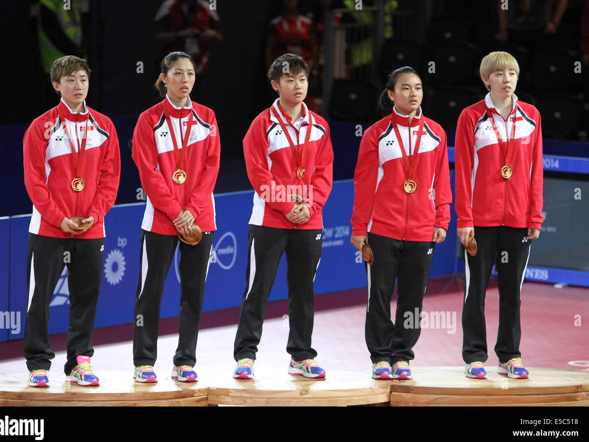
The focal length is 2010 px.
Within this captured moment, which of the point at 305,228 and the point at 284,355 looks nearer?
the point at 305,228

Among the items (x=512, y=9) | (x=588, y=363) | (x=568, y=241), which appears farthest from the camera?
(x=512, y=9)

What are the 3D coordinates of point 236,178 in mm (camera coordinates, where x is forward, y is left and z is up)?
(26715, 775, 565)

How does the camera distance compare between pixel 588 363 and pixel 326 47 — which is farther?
pixel 326 47

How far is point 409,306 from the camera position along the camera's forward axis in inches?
506

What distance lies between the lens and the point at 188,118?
12613 millimetres

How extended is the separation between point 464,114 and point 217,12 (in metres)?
16.7

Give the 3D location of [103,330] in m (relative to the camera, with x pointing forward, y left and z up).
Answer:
(17.57, 1.67, -0.95)

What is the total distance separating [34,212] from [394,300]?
304 inches

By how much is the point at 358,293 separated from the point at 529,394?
780cm

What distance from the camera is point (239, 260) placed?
19.0 metres

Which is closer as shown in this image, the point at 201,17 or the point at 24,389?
the point at 24,389

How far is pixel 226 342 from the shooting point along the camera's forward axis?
56.9 ft

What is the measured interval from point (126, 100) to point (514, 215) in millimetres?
15913

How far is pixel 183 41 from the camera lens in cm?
2755

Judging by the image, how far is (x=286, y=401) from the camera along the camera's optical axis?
12252 mm

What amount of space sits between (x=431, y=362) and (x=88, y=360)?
452cm

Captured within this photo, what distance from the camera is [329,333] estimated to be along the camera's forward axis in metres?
18.0

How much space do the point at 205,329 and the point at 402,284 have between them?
536cm

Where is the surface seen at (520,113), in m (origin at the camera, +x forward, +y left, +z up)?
(13.03, -1.46, 0.69)

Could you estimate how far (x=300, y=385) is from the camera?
12565mm

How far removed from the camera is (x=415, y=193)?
1278 cm

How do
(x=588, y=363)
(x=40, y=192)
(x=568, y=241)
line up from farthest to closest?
1. (x=568, y=241)
2. (x=588, y=363)
3. (x=40, y=192)
